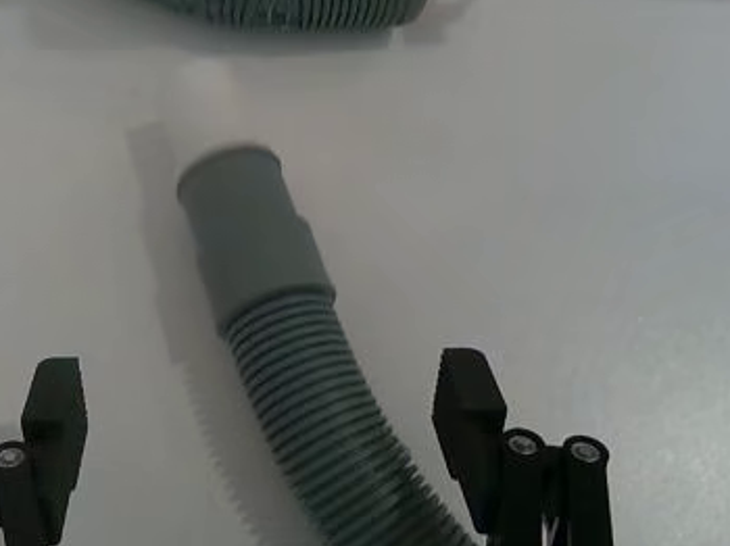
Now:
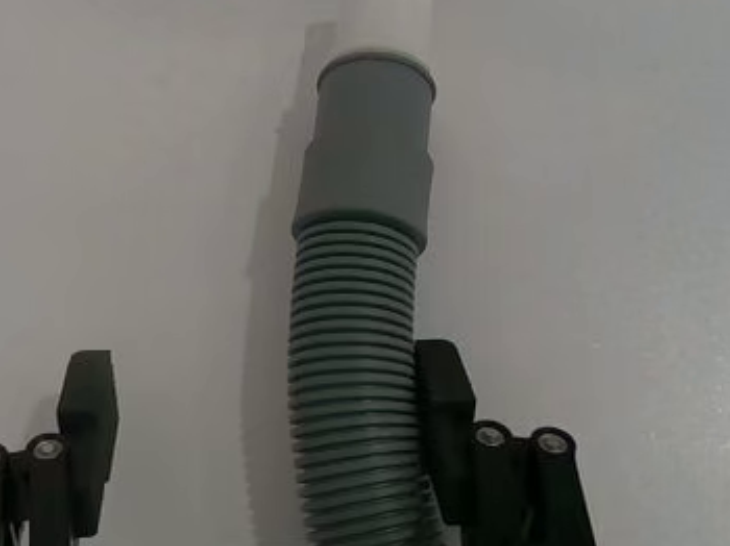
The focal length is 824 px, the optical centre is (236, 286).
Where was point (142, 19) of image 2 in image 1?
[48, 97]
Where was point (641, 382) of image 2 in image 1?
hidden
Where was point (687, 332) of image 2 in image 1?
[533, 410]
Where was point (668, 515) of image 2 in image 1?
out of view
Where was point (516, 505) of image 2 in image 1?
on the gripper
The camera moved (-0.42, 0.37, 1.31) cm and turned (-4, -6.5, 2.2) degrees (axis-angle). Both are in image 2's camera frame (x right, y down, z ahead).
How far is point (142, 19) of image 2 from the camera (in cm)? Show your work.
Match in image 1: (48, 97)
Lens distortion: small
With the camera's turn undone = (48, 97) rotated by (4, 6.5, -2.2) degrees = (134, 45)
Shift in y = 45 - 19 = 26 px
Pixels from centre = 45 - 286 = -241 px
Depth = (focal length * move down - pixels from centre * move ahead) / shift = (824 * 0.37 - (-241) * 1.31) / 26 = (304.88 - (-315.71)) / 26 = 620.59 / 26 = 23.9 cm
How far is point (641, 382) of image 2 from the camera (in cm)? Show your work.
Match in image 1: hidden, so can't triangulate
Depth: about 19.0 cm
